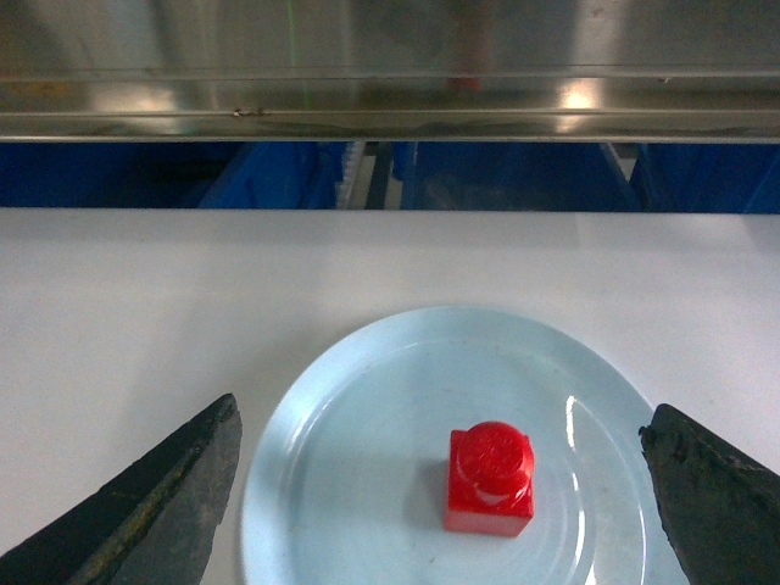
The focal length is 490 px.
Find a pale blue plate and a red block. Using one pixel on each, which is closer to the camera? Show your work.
Pale blue plate: pixel (345, 494), depth ~ 22.0 cm
Red block: pixel (491, 456), depth ~ 17.6 cm
Compare the depths: 17.6 < 22.0
Closer: red block
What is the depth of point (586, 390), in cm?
24.4
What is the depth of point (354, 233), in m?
0.333
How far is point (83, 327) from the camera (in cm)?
28.9
